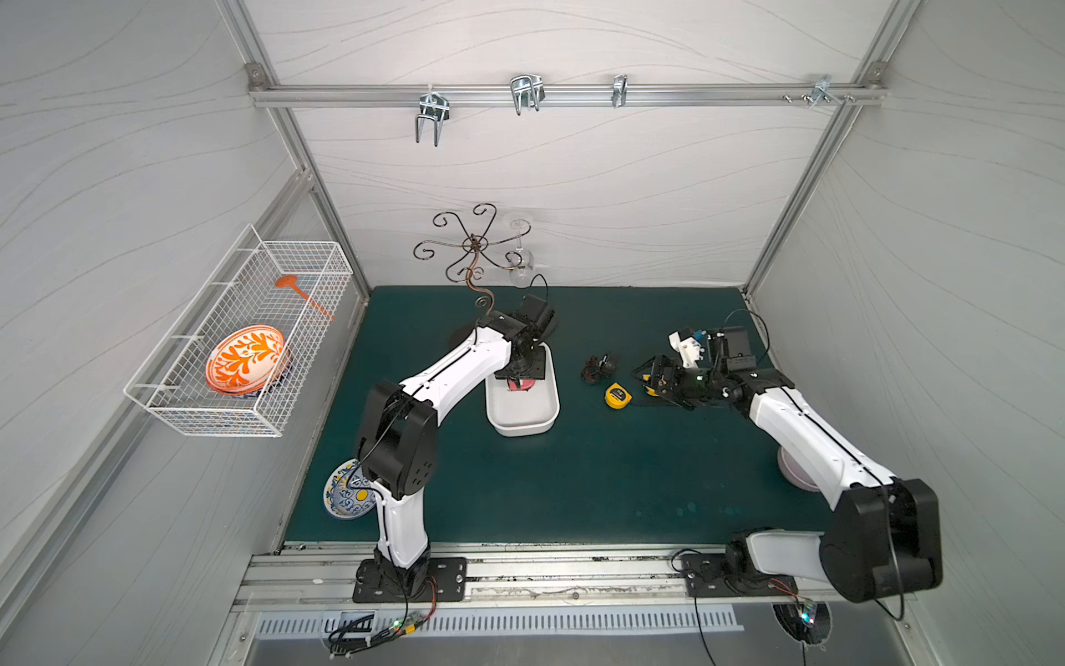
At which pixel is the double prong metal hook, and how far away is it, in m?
(434, 105), 0.795 m
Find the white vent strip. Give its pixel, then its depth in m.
(271, 621), 0.706 m
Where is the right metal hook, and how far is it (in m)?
(823, 81), 0.780 m
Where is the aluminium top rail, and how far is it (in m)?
(415, 95), 0.795 m
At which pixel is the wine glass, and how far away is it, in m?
(522, 265), 0.971 m
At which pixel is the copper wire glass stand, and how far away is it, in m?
(477, 246), 0.883 m
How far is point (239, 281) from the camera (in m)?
0.706
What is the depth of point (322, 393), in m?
1.040
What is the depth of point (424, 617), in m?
0.704
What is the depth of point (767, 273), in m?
1.197
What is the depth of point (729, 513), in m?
0.830
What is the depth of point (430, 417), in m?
0.481
